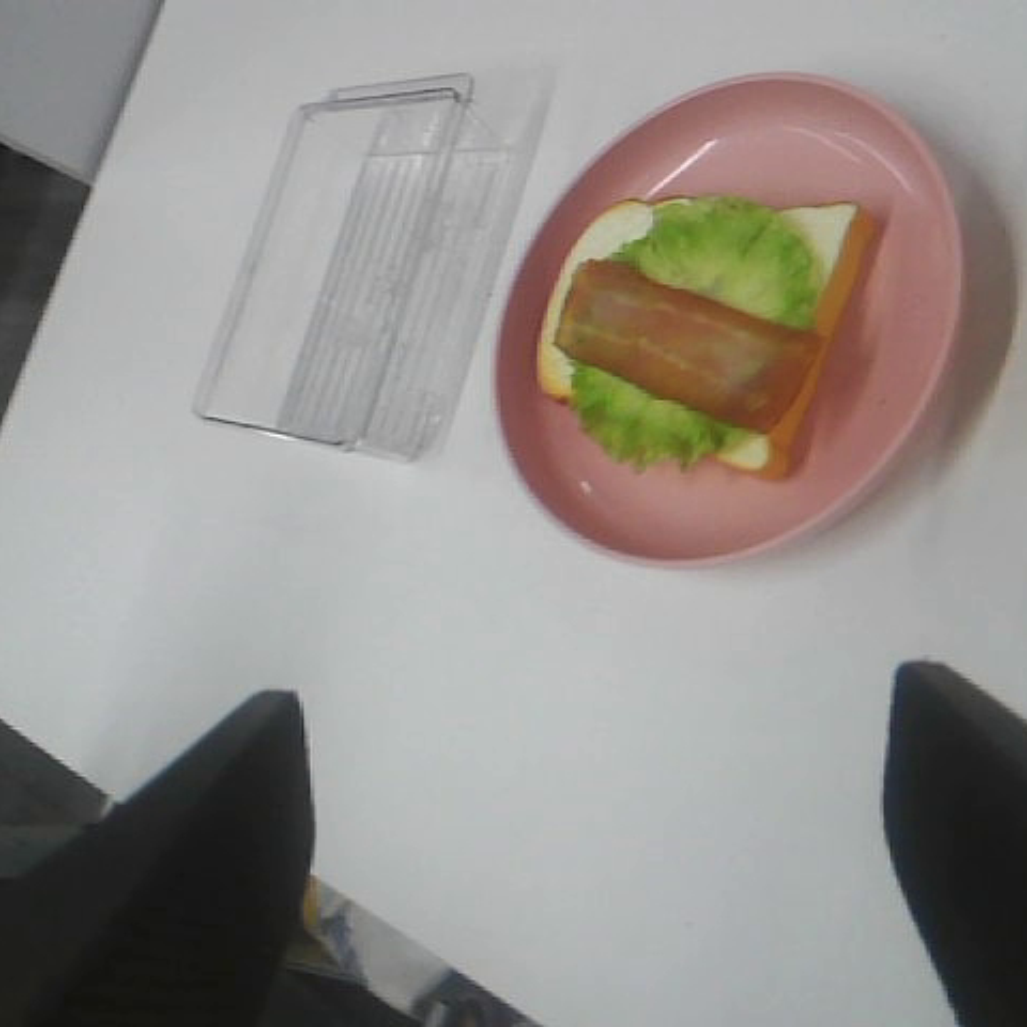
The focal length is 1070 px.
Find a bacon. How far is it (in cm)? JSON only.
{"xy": [732, 364], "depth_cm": 41.2}
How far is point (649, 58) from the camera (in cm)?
52.6
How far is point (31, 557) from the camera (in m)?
0.740
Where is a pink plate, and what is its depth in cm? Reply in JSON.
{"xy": [784, 140], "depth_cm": 45.4}
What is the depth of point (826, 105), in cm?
43.0
